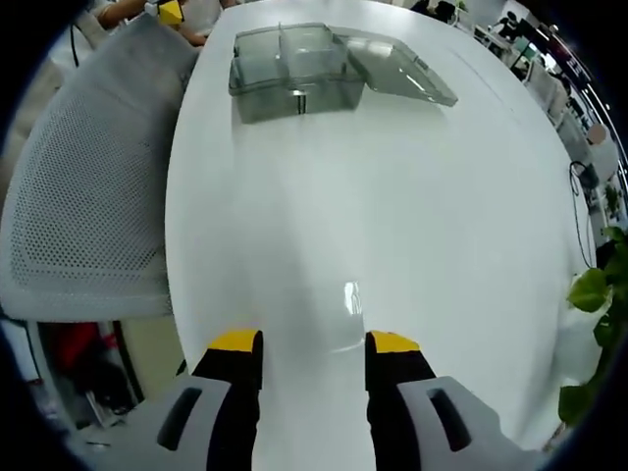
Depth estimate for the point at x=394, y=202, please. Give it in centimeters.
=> In this image, the depth of the point at x=394, y=202 is roughly 15.2 centimeters.
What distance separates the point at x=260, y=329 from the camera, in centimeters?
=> Looking through the camera, the point at x=260, y=329 is about 12.9 centimeters away.
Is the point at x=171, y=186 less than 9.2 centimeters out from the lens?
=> no
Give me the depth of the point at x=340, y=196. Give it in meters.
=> The distance between the lens and the point at x=340, y=196 is 0.152 meters.
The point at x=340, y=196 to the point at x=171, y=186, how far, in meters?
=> As the crow flies, the point at x=340, y=196 to the point at x=171, y=186 is 0.149 meters.
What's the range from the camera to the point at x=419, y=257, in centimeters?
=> The point at x=419, y=257 sits 14.3 centimeters from the camera.
